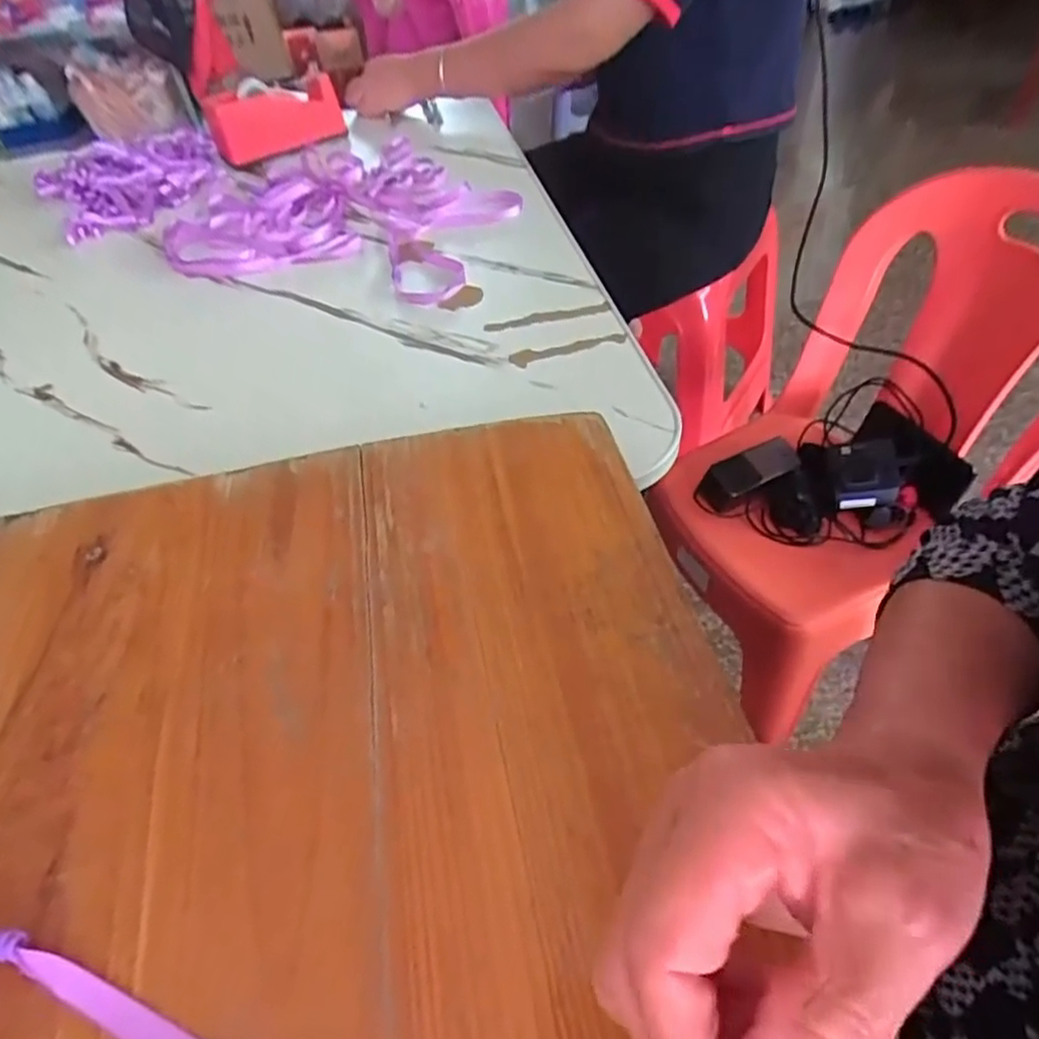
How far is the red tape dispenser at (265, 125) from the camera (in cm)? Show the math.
Opposite edges: (212, 136), (336, 96)
Physical size ≈ 15.7 cm
Size in the image = √((336 − 212)² + (136 − 96)²) = 130 px
Focal length ≈ 680 px
Distance = focal length × physical size / size in the image = 680 × 15.7 / 130 = 82.1 cm
